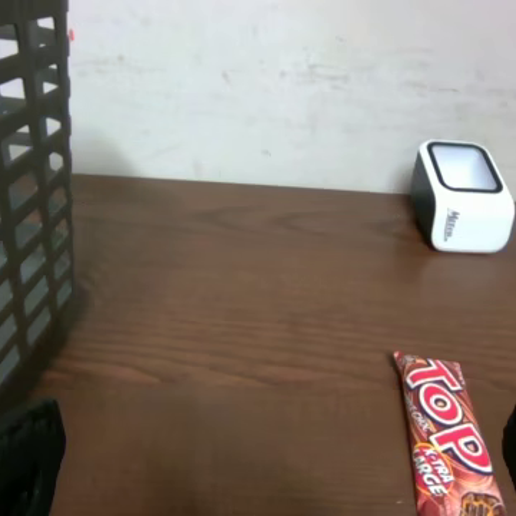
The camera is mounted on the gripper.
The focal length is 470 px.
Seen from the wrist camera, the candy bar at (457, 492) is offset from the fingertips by 9.6 centimeters right.
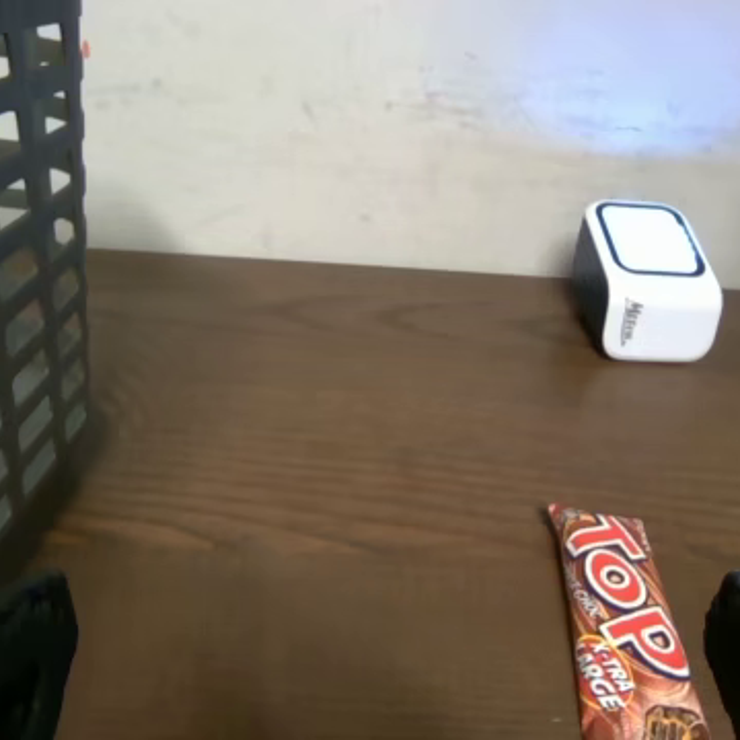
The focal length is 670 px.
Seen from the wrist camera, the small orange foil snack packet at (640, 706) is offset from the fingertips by 9.6 centimeters right.
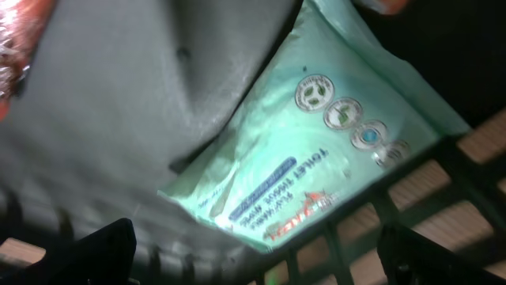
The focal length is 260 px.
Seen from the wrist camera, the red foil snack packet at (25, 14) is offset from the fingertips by 8.4 centimeters left.
